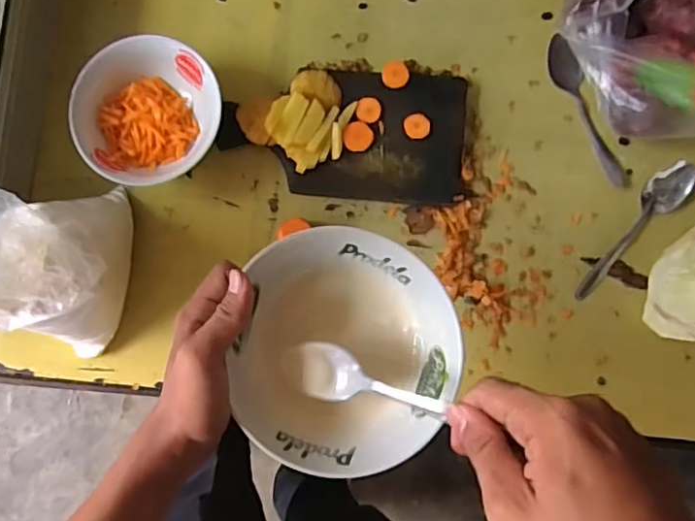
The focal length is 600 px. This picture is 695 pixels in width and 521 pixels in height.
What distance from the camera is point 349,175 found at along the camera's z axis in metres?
0.659

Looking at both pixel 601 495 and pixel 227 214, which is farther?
pixel 227 214

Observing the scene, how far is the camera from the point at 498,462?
31.1 centimetres

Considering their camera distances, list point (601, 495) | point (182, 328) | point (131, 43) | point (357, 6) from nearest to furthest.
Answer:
point (601, 495) → point (182, 328) → point (131, 43) → point (357, 6)

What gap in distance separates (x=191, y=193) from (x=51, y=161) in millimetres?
172

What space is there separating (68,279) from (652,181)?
1.983 ft

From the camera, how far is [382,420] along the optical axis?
41.2cm

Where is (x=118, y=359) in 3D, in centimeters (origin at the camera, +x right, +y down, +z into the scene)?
(-24.6, 10.7, 62.6)

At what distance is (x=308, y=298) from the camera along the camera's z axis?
42.4 cm

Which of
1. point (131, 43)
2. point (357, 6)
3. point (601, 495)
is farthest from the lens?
point (357, 6)

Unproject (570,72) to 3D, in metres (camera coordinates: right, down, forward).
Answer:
(0.242, -0.208, 0.693)

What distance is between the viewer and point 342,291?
1.407 feet

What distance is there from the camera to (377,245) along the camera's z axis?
1.370ft

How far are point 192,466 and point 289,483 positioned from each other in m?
0.922

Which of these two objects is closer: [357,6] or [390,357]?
[390,357]

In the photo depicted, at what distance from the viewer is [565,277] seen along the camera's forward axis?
67.1 centimetres

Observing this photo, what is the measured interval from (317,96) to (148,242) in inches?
9.63

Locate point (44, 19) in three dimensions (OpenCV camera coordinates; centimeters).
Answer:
(-34.3, -27.3, 64.4)

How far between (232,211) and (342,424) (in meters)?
0.318

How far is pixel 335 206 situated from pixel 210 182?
0.141m

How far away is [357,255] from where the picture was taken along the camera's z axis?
422 mm

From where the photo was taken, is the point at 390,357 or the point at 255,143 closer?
the point at 390,357

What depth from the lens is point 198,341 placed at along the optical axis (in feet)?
1.194
